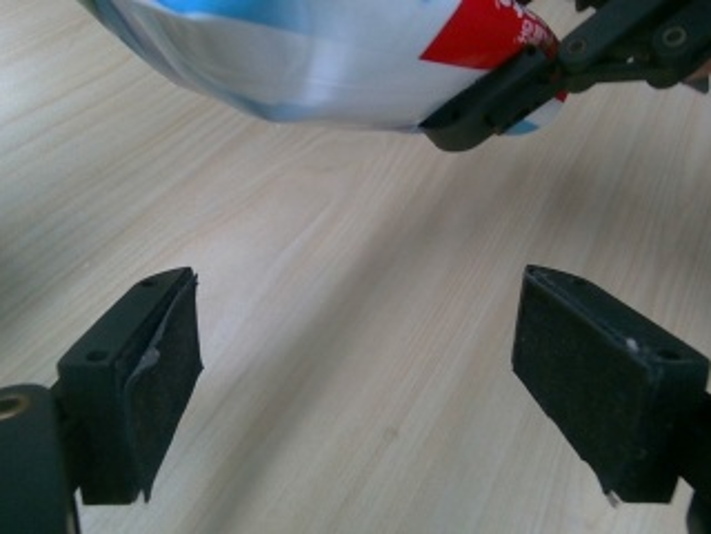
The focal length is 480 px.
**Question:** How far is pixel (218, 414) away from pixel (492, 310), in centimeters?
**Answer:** It comes to 13.3 centimeters.

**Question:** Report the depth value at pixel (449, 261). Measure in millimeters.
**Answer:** Roughly 241 millimeters from the viewpoint.

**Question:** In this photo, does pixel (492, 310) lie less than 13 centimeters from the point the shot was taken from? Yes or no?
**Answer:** no

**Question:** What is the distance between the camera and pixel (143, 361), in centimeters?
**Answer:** Its depth is about 7.1 centimeters.

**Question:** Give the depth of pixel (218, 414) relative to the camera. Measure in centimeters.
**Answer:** Approximately 17.4 centimeters.

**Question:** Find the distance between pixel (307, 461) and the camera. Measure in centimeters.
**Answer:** Around 17.5 centimeters.

